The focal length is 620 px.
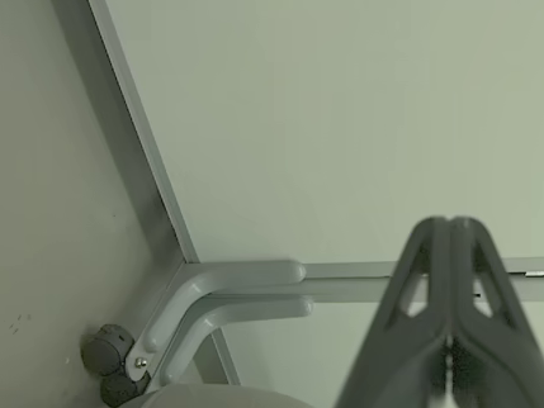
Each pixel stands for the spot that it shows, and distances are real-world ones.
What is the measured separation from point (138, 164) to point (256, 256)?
240mm

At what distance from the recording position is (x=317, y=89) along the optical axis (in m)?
0.840

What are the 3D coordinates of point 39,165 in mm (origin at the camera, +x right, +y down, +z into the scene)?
(-279, -46, 864)

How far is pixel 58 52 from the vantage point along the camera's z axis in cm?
91.6

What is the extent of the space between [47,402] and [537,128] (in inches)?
28.15

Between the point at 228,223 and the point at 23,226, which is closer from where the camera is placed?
the point at 23,226

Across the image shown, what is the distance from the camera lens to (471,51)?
759mm

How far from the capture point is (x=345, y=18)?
782 millimetres

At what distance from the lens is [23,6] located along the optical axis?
2.829ft

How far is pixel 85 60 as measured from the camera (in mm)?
967

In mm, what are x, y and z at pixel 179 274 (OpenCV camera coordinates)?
(-142, 114, 1054)

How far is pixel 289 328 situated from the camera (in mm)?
1079

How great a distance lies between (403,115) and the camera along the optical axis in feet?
2.720

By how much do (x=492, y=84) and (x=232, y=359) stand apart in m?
0.676

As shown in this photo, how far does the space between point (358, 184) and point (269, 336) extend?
352 millimetres

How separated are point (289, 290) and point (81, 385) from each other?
324mm

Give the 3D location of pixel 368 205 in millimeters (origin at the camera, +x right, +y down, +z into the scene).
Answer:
(142, 2, 916)

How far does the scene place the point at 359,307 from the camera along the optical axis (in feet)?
3.354

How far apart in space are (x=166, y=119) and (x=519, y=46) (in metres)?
0.484

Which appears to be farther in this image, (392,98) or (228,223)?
(228,223)
